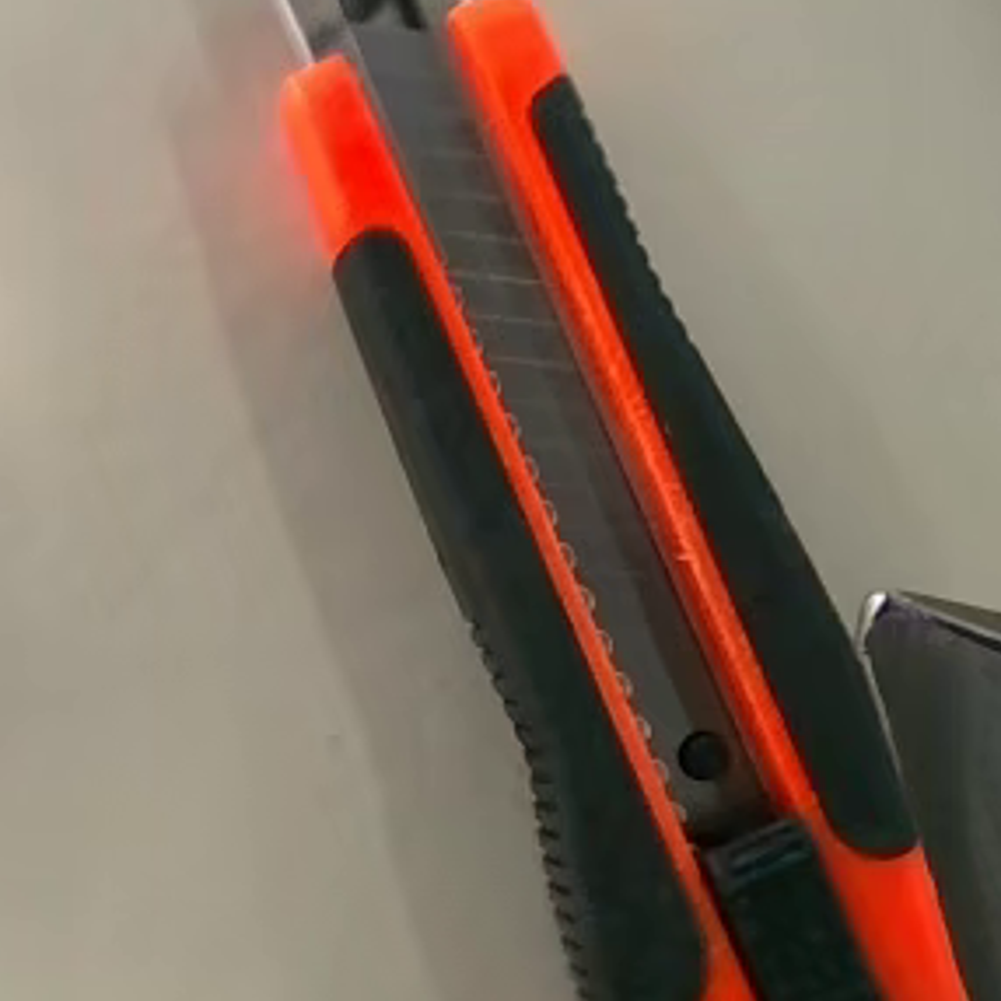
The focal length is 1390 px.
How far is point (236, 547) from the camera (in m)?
0.127
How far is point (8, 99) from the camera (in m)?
0.127
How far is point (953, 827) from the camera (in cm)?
9.2
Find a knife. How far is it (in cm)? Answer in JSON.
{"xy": [610, 603], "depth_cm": 12.2}
